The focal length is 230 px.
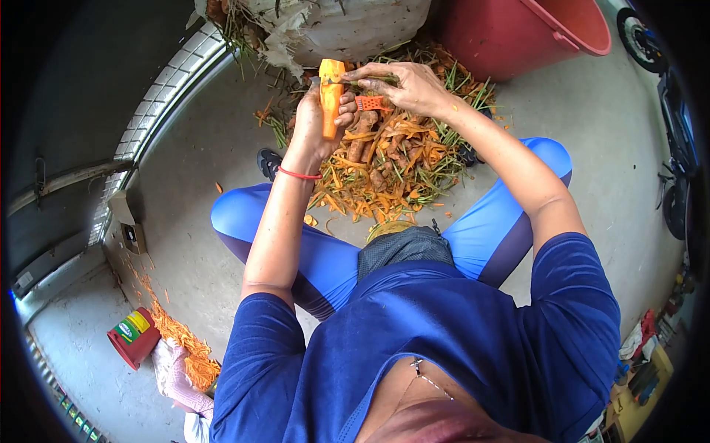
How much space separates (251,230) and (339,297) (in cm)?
21.0

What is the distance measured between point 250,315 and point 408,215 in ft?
2.271

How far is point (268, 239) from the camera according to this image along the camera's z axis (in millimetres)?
301

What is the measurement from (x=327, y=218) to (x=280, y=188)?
1.867 ft

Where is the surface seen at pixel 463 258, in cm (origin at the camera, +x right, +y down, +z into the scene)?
(21.3, 7.1, 41.2)

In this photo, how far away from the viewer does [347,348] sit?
0.194 meters

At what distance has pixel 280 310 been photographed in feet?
0.841

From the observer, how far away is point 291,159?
0.937 ft

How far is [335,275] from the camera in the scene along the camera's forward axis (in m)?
0.432

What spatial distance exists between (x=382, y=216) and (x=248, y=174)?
56.3 cm

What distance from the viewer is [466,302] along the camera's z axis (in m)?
0.209

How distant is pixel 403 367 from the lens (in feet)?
0.561

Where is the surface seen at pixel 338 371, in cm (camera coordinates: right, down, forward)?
(-1.6, 13.2, 17.0)

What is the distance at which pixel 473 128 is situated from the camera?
26.0 cm

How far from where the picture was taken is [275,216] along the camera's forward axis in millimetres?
301

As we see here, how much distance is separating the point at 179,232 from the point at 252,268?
106.0 centimetres

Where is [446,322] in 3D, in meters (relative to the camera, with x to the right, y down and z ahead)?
(0.085, 0.095, 0.188)

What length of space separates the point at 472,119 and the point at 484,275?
11.47 inches

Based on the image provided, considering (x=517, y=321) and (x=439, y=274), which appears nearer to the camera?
(x=517, y=321)
